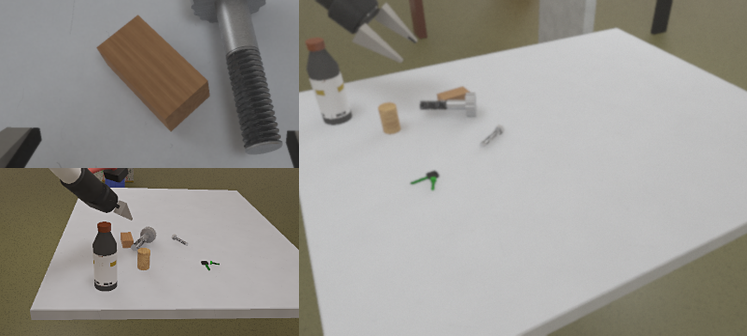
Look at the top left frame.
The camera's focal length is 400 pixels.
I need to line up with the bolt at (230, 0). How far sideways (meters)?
0.027 m to the right
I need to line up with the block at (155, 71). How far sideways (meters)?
0.016 m to the left
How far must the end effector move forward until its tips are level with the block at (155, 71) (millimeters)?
approximately 110 mm
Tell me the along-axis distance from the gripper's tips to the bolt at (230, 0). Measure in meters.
approximately 0.132 m
